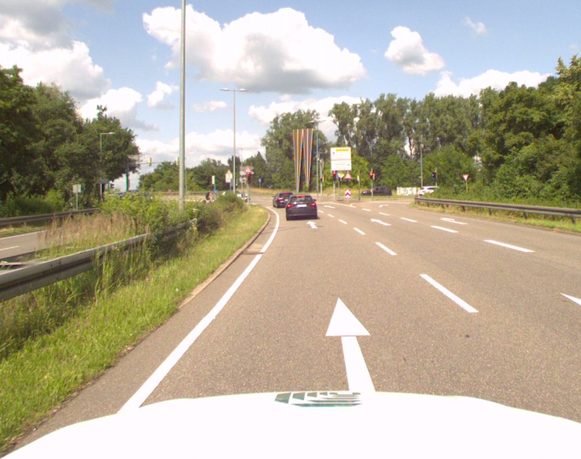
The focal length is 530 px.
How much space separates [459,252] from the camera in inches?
491

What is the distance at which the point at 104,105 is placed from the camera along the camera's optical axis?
214ft

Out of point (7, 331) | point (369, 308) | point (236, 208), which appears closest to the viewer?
point (7, 331)

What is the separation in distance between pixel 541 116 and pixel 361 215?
68.9 ft

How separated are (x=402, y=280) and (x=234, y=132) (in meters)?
37.2

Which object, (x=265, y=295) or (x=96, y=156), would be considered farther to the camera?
(x=96, y=156)

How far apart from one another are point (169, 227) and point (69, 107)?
130 ft

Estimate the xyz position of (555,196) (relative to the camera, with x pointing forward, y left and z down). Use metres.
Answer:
(24.67, -12.74, -1.56)

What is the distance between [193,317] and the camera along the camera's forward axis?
6.71 meters

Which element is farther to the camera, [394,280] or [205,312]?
[394,280]

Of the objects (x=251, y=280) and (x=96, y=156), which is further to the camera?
(x=96, y=156)

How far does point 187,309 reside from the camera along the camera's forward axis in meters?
7.11

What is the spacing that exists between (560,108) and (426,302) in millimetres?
42189

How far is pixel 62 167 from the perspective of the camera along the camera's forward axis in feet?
157

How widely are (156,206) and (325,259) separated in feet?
12.7

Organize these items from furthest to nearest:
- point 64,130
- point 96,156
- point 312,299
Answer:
point 96,156 → point 64,130 → point 312,299

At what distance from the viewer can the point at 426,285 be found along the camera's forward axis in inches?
331

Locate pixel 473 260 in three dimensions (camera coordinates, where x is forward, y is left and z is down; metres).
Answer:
(11.03, -3.89, 0.63)

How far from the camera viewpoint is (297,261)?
11.8 m

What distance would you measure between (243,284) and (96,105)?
204ft

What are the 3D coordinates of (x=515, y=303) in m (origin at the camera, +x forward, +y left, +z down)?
(6.95, -3.00, 0.96)

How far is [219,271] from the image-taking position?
33.7 feet

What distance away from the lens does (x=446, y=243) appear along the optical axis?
14.7 metres
